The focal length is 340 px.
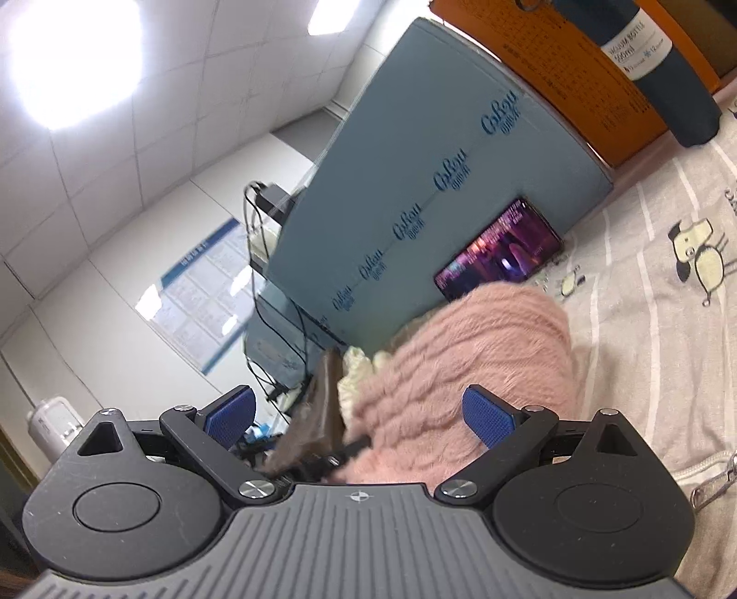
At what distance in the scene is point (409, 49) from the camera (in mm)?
281

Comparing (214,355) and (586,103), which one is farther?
(214,355)

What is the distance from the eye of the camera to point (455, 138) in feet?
1.051

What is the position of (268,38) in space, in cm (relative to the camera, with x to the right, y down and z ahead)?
(-71.8, -212.4, 205.9)

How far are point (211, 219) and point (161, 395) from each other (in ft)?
5.048

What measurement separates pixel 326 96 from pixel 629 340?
14.561ft

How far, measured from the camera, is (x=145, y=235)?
8.068 feet

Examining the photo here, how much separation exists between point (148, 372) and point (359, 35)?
13.045ft

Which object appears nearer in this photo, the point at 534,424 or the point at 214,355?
the point at 534,424

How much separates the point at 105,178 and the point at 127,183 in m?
0.252

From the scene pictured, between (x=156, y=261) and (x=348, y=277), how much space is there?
100.54 inches

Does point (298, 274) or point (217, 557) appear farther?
point (298, 274)

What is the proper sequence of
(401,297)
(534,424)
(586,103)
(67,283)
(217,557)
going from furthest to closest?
(67,283) → (401,297) → (586,103) → (534,424) → (217,557)

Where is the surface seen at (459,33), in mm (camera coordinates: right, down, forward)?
(103, -276, 257)

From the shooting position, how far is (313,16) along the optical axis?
220.9 centimetres

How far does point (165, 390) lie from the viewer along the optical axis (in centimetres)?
215.2

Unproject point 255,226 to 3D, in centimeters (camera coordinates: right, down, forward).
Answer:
(-20.0, -15.2, 63.7)

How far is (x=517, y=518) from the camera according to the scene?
0.045 m

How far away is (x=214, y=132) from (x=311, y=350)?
2.706 meters

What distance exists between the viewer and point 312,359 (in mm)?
693

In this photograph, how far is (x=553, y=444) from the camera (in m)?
0.075

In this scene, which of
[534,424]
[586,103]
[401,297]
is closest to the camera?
[534,424]

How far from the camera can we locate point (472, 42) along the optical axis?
26.1cm
